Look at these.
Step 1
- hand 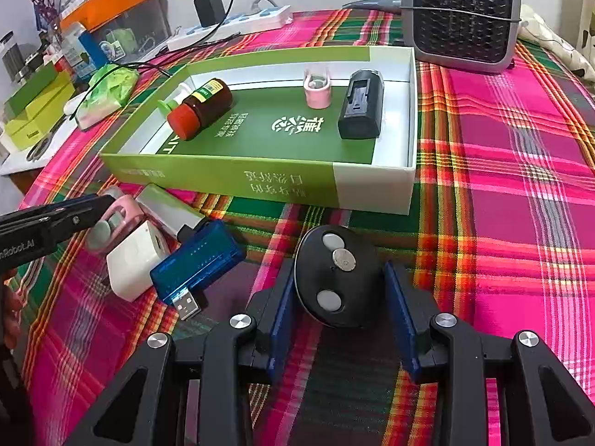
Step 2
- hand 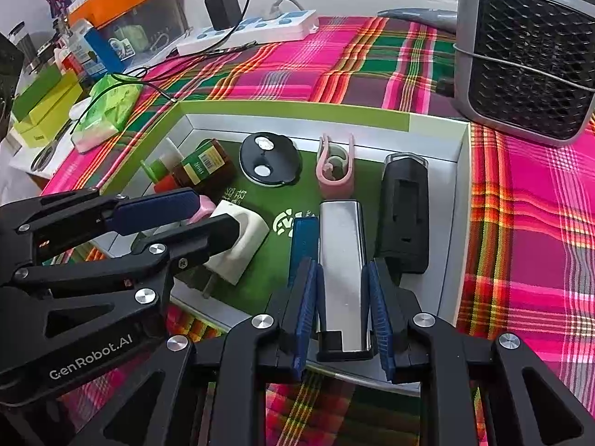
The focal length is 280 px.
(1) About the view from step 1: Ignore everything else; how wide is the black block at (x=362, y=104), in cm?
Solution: 2.7 centimeters
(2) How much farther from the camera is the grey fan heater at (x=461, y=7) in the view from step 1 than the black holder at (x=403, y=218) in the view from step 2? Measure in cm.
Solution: 6.0 centimeters
